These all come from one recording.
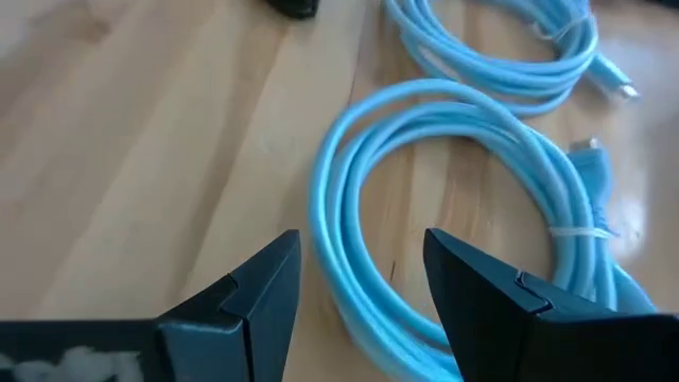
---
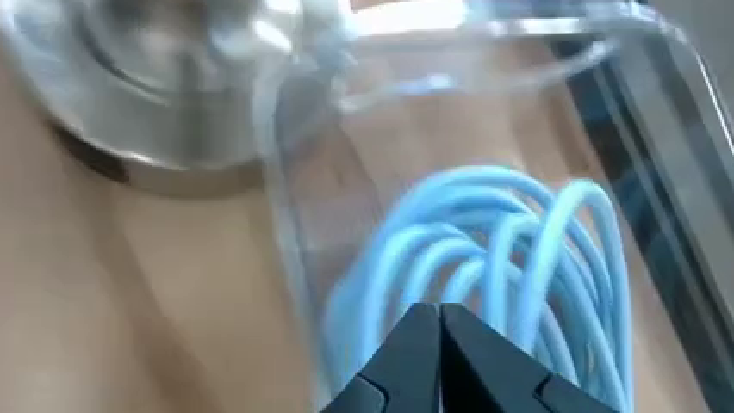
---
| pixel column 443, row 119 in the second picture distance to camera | 273 millimeters |
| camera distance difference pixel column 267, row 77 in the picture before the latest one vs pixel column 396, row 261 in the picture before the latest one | 37 millimeters |
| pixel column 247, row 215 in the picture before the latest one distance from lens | 152 millimeters |
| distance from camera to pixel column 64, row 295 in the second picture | 209 millimeters |
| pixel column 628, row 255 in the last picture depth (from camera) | 281 millimeters |
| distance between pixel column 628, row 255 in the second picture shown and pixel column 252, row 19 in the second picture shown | 210 millimeters |
